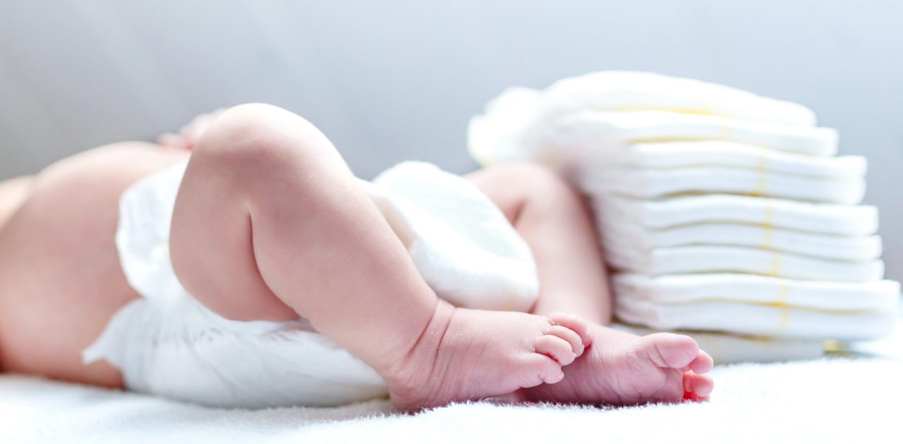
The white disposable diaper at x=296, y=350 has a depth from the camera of 42.3 cm.
